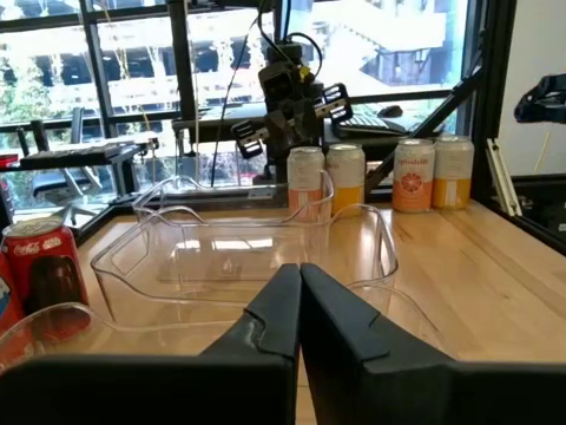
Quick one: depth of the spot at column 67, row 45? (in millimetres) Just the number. 2670
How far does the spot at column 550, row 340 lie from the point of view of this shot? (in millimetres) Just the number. 338
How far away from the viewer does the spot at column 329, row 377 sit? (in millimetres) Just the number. 74
